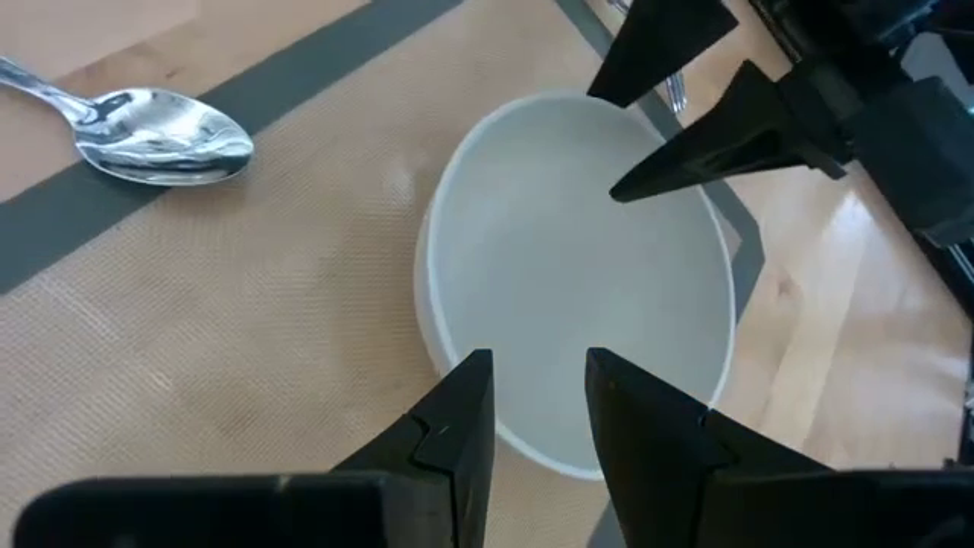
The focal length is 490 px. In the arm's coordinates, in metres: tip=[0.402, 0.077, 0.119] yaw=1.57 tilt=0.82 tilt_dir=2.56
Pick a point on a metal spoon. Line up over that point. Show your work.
Metal spoon: pixel (152, 134)
Where the gripper would land: (370, 399)
Offset right in the picture ≈ -0.094 m
Offset up in the picture ≈ 0.091 m
Picture right, in the arm's axes = (cos(yaw), sin(yaw)) = (cos(1.57), sin(1.57)) = (0.001, 1.000)
Picture up, in the arm's axes = (-sin(yaw), cos(yaw)) = (-1.000, 0.001)
Move = offset right * picture right + offset up * picture up = -0.094 * (0.001, 1.000) + 0.091 * (-1.000, 0.001) = (-0.091, -0.094) m
New position = tip + move = (0.402, 0.077) + (-0.091, -0.094) = (0.311, -0.017) m
Length of the move = sqrt((-0.091)^2 + (-0.094)^2) = 0.131 m
Lined up before the move (within 0.02 m)? 0.131 >= 0.02, so no
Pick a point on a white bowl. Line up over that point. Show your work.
White bowl: pixel (579, 274)
Where the gripper would land: (370, 399)
Offset right in the picture ≈ 0.090 m
Offset up in the picture ≈ 0.061 m
Picture right, in the arm's axes = (cos(yaw), sin(yaw)) = (cos(1.57), sin(1.57)) = (0.001, 1.000)
Picture up, in the arm's axes = (-sin(yaw), cos(yaw)) = (-1.000, 0.001)
Move = offset right * picture right + offset up * picture up = 0.090 * (0.001, 1.000) + 0.061 * (-1.000, 0.001) = (-0.061, 0.090) m
New position = tip + move = (0.402, 0.077) + (-0.061, 0.090) = (0.341, 0.167) m
Length of the move = sqrt((-0.061)^2 + 0.090^2) = 0.109 m
Lined up before the move (within 0.02 m)? 0.109 >= 0.02, so no
